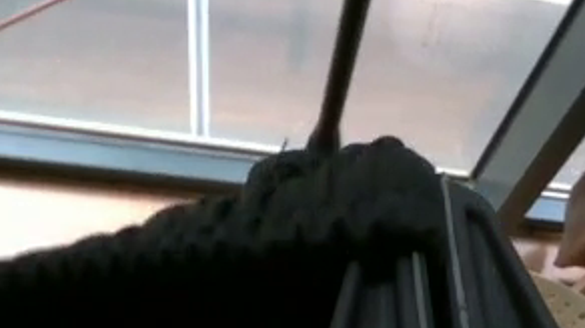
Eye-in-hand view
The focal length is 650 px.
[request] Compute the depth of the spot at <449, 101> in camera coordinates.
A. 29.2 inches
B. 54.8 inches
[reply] B
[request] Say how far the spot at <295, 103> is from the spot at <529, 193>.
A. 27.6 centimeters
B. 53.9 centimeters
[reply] B
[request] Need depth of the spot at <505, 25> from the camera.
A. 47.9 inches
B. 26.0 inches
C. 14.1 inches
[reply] A
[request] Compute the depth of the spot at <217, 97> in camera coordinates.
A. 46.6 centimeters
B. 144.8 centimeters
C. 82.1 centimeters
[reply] B
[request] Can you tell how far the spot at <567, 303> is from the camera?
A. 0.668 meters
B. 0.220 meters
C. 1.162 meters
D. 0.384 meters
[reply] C
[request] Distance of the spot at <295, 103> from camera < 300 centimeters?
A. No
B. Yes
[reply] B
